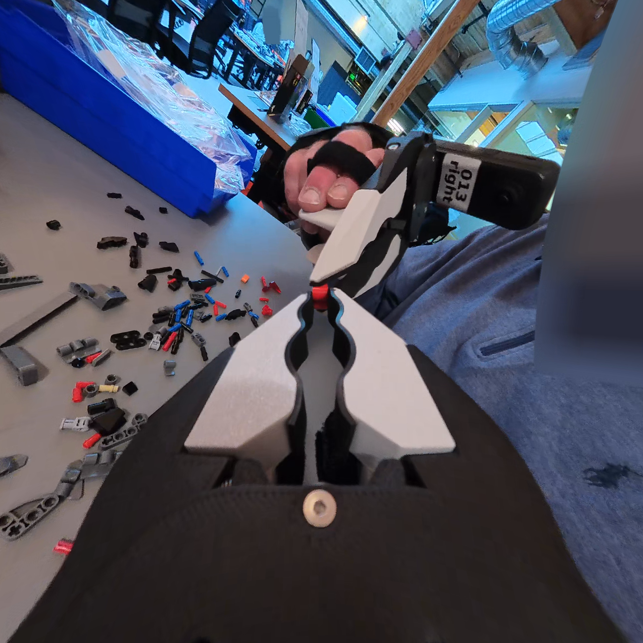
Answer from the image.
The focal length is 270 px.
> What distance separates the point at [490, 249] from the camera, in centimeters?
about 36 cm
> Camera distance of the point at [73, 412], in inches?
about 8 in
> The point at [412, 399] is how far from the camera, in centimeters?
about 7 cm
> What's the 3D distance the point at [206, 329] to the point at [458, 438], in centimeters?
about 31 cm
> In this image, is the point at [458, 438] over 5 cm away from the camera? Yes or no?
yes
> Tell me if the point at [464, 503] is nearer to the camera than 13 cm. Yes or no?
yes
